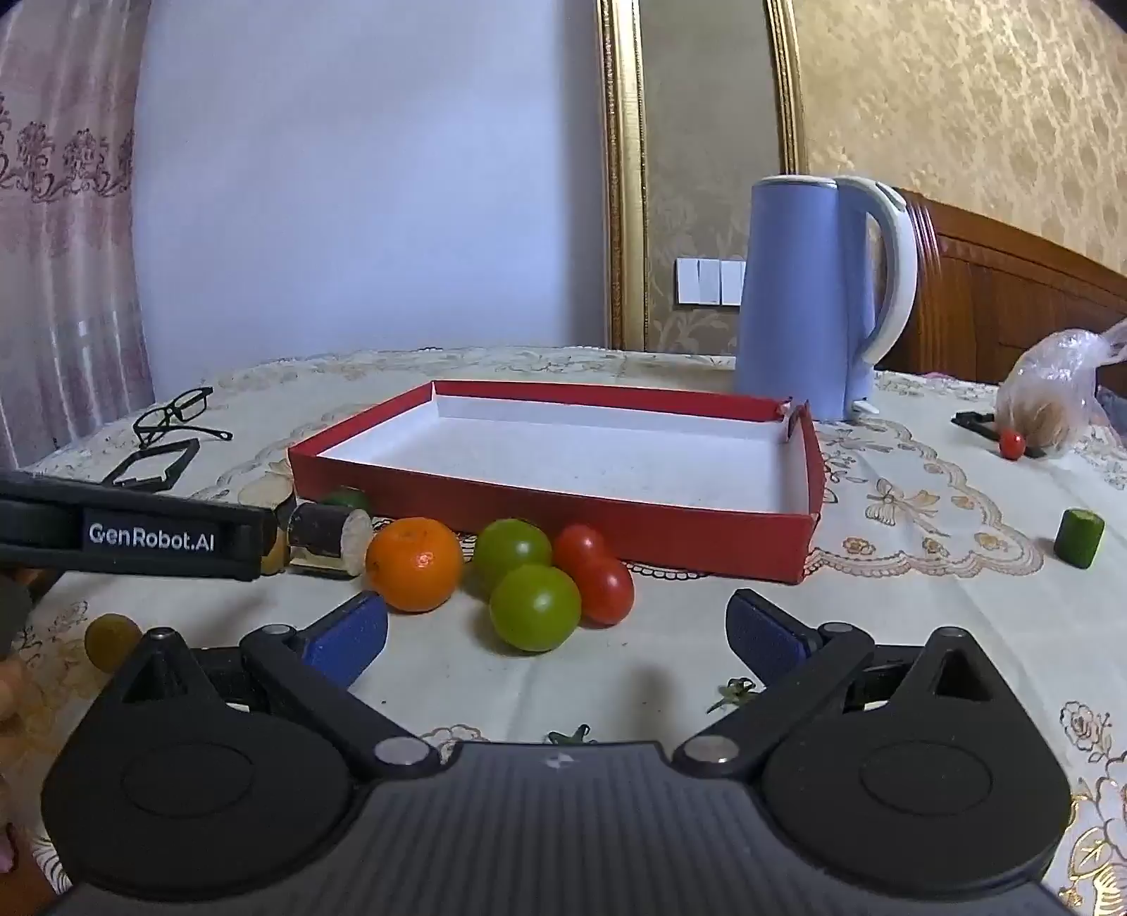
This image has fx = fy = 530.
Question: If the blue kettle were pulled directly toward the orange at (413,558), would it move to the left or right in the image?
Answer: left

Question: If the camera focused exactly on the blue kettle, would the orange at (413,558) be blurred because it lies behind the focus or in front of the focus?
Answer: in front of the focus

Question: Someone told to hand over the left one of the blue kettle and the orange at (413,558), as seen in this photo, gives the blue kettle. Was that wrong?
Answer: yes

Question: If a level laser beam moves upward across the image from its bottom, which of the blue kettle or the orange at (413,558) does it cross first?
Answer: the orange

